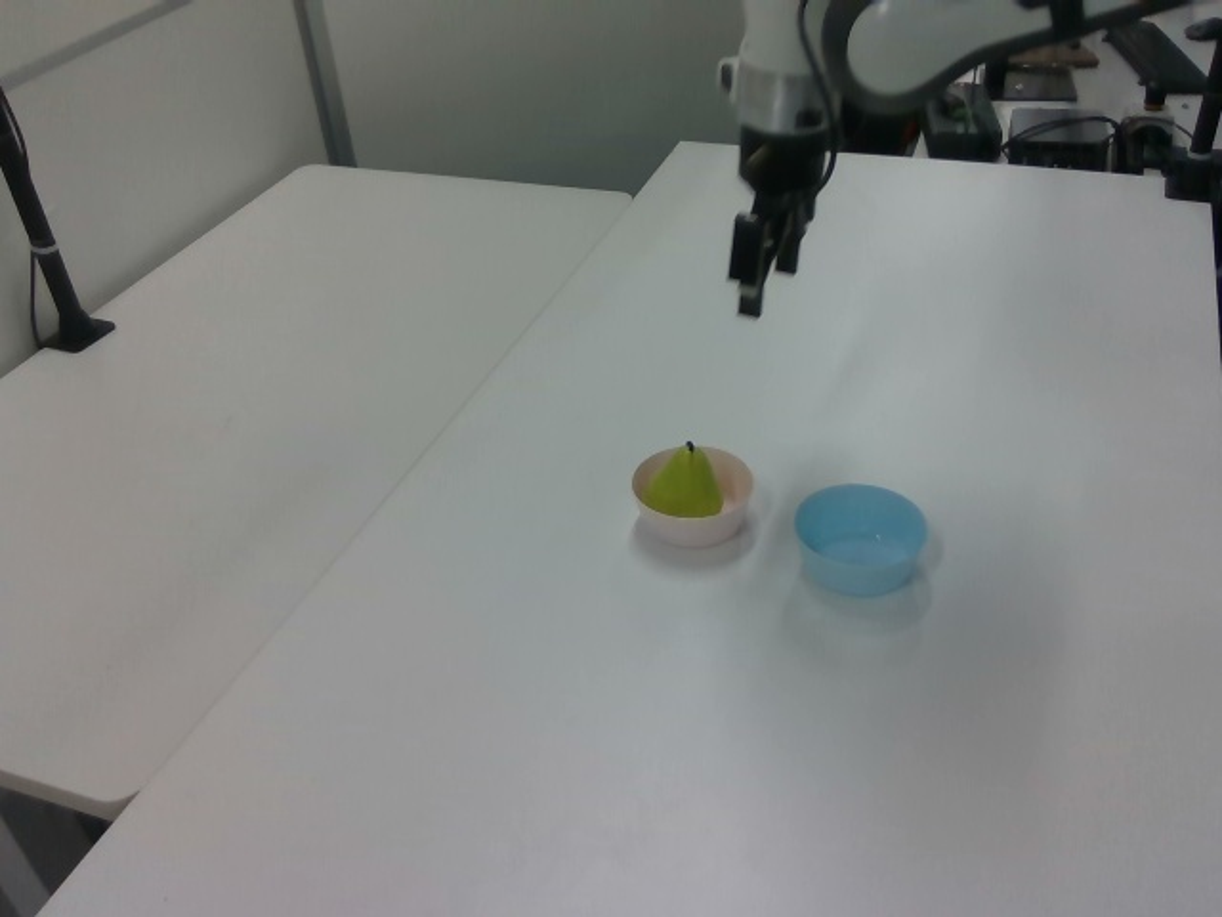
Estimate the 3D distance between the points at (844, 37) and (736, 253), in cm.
22.5
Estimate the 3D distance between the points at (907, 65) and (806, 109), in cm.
14.1
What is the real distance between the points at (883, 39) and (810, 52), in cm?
12.1
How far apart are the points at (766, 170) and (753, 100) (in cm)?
6.1
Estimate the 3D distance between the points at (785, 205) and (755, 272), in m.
0.07
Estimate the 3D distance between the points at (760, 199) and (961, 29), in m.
0.24
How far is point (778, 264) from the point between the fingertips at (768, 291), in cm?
4.5
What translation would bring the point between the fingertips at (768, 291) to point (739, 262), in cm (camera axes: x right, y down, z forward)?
-3.4, -1.6, -6.3
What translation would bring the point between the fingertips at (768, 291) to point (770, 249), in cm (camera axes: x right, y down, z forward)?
-0.8, -2.6, -7.2
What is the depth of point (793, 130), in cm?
94.8
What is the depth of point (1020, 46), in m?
0.80
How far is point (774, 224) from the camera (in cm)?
100.8
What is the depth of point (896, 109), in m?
0.84
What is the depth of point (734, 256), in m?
1.00
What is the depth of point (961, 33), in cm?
79.3
